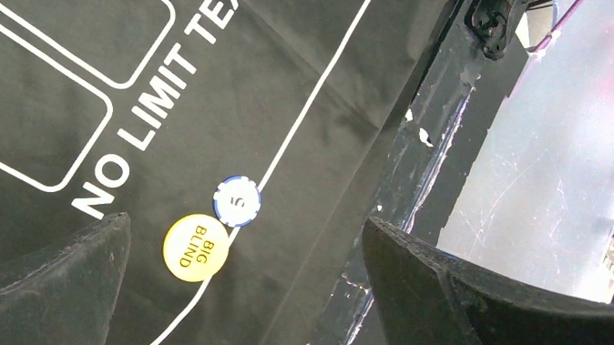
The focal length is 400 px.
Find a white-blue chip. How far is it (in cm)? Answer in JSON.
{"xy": [237, 193], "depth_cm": 30.7}
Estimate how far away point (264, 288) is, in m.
0.329
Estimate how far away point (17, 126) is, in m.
0.234
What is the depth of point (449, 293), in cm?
8.4
